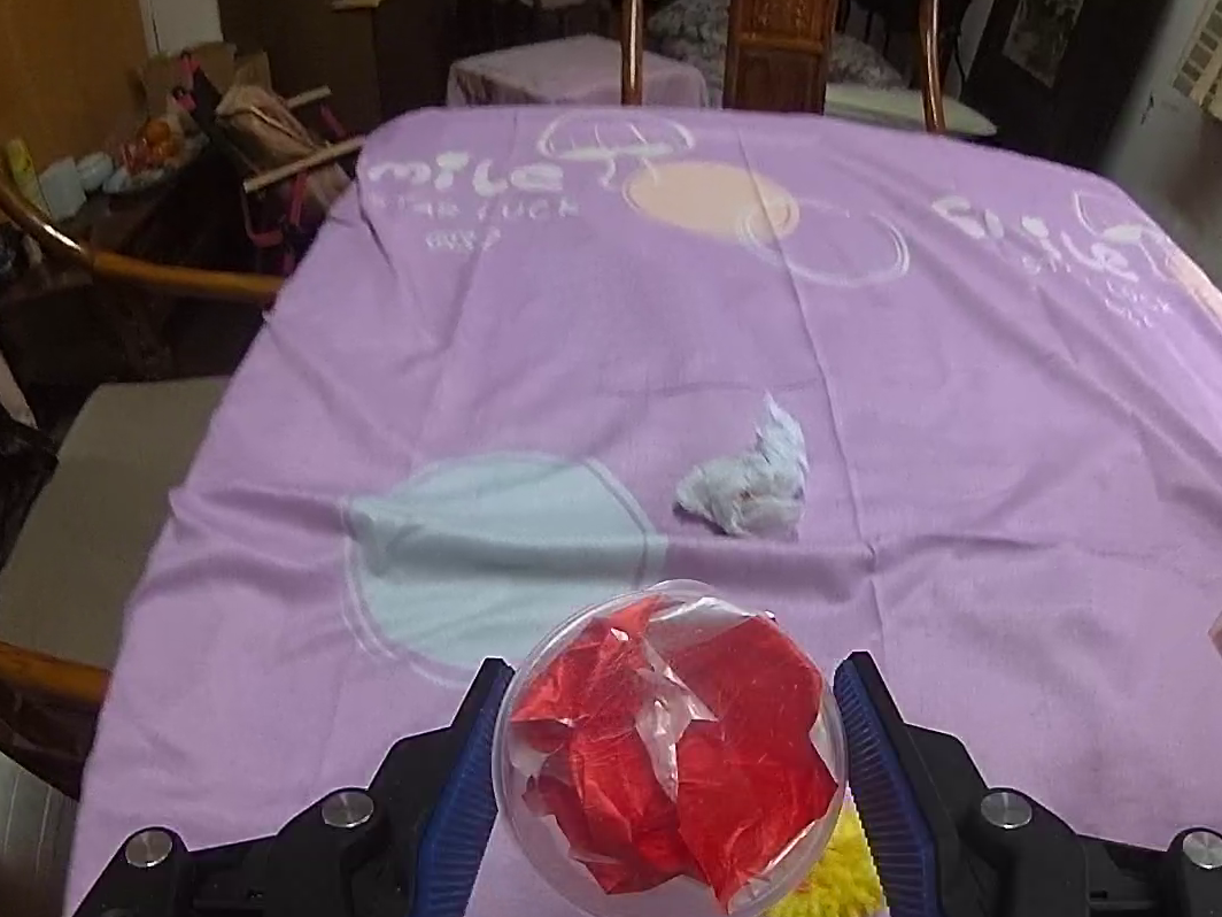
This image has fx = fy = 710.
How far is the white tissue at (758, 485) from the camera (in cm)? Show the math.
Actual span ≈ 4.8 cm
Edge pixels: (728, 455), (796, 523)
Apparent span = sqrt((796 - 728)^2 + (523 - 455)^2) = 96 px
Distance from the camera = focal length * actual span / apparent span = 710 * 4.8 / 96 = 35.5 cm
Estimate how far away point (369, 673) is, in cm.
28.5
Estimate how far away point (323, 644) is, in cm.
29.0
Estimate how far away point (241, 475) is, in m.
0.337
